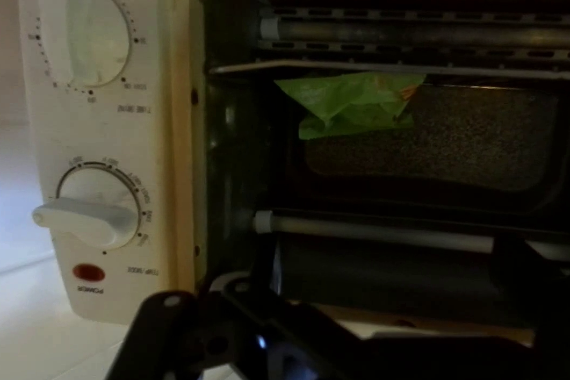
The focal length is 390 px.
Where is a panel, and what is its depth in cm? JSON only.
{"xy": [101, 136], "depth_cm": 17.8}
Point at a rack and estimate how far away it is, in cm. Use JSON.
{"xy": [503, 71], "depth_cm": 17.6}
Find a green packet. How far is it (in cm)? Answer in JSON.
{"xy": [350, 105], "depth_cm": 24.2}
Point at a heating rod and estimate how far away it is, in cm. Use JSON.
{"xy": [375, 229], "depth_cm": 28.1}
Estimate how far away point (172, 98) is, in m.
0.179
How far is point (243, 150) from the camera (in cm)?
25.2
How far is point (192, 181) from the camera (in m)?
0.189
